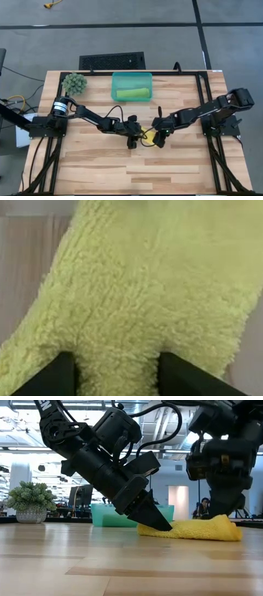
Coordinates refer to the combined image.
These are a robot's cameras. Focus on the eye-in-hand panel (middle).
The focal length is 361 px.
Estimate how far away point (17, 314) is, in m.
0.14
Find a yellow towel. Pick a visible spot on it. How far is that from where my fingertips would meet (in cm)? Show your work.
Where the fingertips would meet: at (113, 370), depth ≈ 11.0 cm
Yellow towel: at (165, 293), depth ≈ 10.9 cm
Forward = object depth − fingertip depth = 10.9 − 11.0 = -0.1 cm
Right of the fingertips ≈ 1.6 cm
Down from the fingertips ≈ -2.3 cm
Total distance = √(forward² + right² + down²) = √((-0.1)² + 1.6² + (-2.3)²) = 2.8 cm
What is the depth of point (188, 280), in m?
0.11
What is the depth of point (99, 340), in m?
0.10
